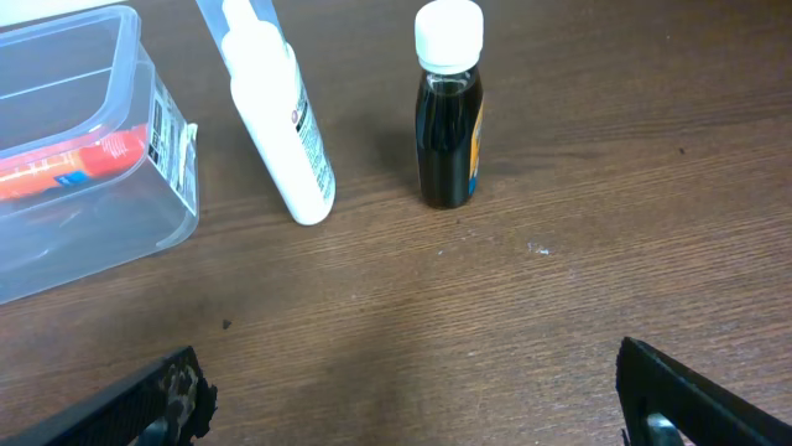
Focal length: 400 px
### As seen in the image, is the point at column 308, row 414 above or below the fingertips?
below

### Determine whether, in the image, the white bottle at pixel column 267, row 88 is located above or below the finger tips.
above

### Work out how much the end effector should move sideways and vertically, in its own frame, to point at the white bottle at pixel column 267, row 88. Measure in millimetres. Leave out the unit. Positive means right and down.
-58, -50

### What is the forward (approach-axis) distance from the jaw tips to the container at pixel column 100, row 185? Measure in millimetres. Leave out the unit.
119

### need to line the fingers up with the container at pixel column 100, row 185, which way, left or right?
left

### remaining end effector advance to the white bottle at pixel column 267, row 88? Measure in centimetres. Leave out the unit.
11.9

